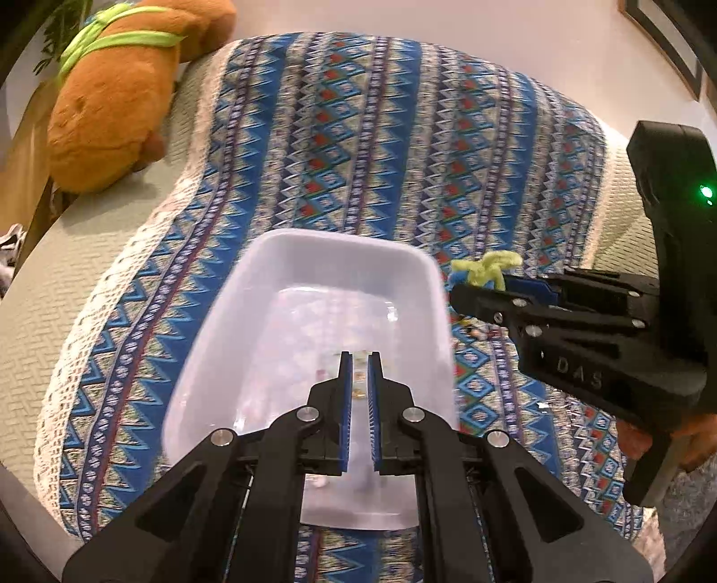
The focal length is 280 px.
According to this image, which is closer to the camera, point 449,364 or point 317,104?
point 449,364

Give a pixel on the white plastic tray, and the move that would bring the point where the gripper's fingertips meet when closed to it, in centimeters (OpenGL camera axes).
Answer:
[251, 323], offset (-11.1, 0.2, -14.2)

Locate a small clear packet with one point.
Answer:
[358,374]

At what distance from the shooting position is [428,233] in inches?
15.86

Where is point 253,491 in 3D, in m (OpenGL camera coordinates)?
(-0.024, -0.046, -0.048)

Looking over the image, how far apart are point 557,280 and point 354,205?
0.31 metres

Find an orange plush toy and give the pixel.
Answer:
[120, 103]

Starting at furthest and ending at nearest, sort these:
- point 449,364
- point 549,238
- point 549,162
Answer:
point 549,238
point 549,162
point 449,364

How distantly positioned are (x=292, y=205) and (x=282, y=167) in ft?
0.20

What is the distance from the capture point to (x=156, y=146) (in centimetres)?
26.1

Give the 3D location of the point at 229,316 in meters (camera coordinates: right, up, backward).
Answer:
(-0.118, -0.022, -0.233)

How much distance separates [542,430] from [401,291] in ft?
0.80

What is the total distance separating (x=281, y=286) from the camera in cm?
33.9

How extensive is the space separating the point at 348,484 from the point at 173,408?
15.7 cm

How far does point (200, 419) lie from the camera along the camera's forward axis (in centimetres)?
17.4

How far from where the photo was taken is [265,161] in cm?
36.5

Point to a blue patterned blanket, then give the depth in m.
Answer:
(403, 157), 0.368 m

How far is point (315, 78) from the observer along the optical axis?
1.039ft

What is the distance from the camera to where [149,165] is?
0.34m

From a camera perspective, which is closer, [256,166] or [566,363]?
[566,363]

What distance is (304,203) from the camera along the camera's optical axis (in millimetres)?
386
